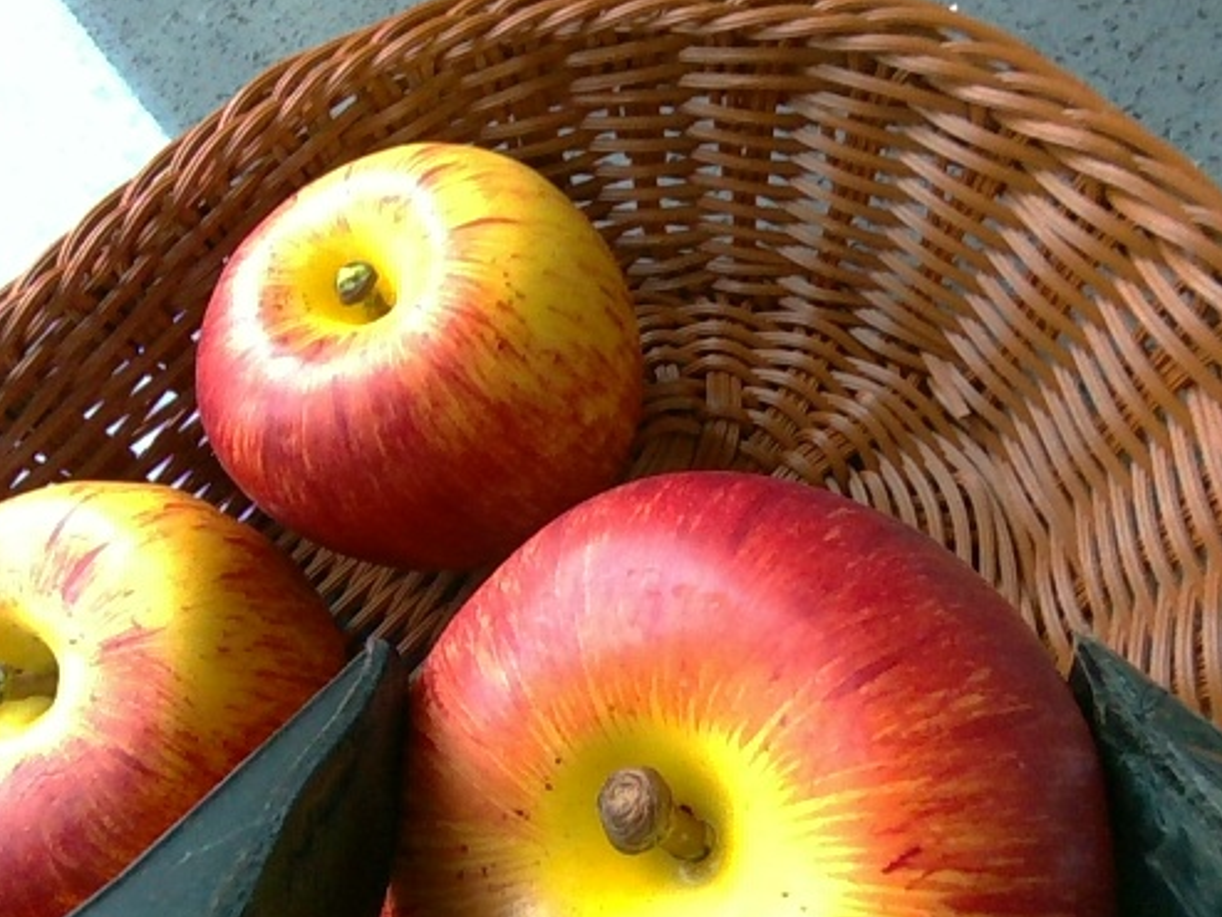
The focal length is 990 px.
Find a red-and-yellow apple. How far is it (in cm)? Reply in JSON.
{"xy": [752, 774], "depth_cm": 8.1}
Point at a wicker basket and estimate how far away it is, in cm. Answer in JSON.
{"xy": [1012, 308], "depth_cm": 19.1}
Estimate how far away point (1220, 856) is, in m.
0.073
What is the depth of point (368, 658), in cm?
9.2
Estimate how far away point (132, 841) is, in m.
0.135
